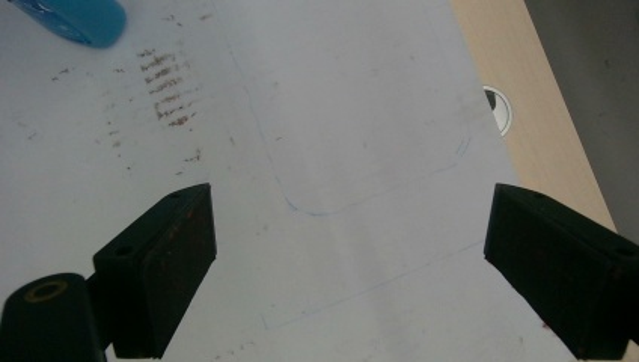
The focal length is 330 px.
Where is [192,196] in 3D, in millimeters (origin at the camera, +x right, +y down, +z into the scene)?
(-33, 4, 86)

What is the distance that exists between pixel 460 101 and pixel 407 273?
0.163 m

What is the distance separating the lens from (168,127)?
278mm

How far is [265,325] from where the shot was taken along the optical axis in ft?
0.896

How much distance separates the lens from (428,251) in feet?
0.945

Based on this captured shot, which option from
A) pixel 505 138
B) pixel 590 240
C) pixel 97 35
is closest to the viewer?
pixel 590 240

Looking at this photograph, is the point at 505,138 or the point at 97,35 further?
the point at 505,138

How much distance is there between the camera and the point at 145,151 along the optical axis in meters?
0.275

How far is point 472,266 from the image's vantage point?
0.290 m

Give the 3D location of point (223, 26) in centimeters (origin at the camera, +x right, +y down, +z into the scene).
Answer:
(-8.4, -13.6, 28.7)

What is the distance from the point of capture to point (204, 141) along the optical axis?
0.279 meters

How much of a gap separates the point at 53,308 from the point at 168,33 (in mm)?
286

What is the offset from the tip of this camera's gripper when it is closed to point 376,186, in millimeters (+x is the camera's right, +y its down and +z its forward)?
(41, -1, 176)

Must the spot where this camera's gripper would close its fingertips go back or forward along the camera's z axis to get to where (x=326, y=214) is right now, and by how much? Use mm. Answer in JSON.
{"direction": "forward", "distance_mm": 171}

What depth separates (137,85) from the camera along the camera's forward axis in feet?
0.913

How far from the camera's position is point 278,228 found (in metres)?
0.279

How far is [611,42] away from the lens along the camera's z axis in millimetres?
1164

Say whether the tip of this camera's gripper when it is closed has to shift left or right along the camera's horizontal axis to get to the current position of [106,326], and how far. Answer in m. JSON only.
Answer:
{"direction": "left", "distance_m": 0.050}

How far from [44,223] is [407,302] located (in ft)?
1.017

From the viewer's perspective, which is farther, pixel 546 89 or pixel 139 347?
pixel 546 89

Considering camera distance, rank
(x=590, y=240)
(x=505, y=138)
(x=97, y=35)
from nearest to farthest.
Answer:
1. (x=590, y=240)
2. (x=97, y=35)
3. (x=505, y=138)

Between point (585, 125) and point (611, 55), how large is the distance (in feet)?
0.923

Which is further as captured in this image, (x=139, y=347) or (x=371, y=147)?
(x=371, y=147)

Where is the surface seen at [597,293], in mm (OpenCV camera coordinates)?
(52, 21, 61)

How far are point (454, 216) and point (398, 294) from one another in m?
0.085

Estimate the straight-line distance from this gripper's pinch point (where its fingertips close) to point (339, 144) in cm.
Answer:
18.1

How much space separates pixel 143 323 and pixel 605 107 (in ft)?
5.001
